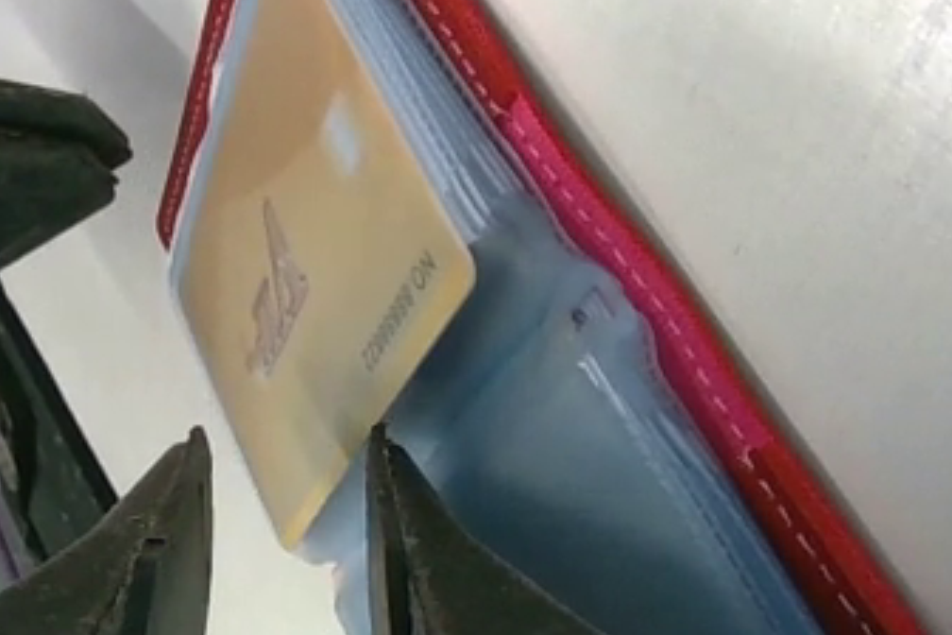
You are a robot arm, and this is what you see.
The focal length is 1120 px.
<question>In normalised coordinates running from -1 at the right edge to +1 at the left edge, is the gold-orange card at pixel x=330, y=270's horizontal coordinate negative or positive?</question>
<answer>positive</answer>
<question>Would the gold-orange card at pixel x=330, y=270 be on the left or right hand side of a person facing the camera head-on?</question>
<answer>right</answer>
